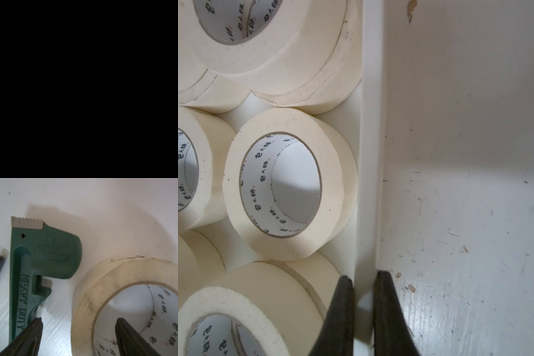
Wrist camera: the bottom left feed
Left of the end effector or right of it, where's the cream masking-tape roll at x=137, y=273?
right
